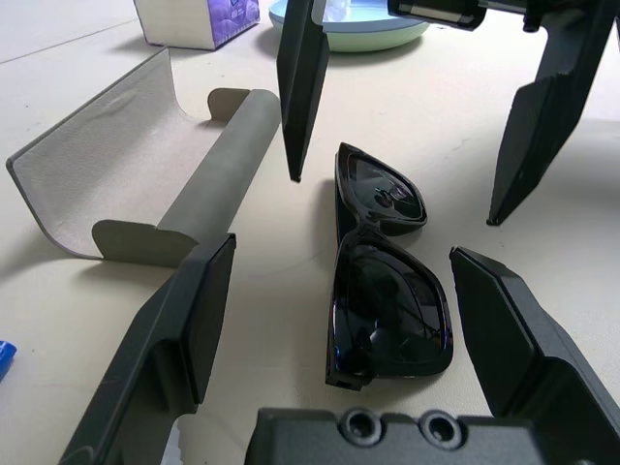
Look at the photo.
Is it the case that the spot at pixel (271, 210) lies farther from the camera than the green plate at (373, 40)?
no
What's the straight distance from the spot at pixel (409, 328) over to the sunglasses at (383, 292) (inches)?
0.7 inches
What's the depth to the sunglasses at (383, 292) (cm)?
15.1 centimeters
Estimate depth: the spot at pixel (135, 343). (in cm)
7.5 centimeters
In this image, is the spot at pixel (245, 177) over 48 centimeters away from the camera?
no
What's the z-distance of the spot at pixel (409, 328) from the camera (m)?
0.143 meters
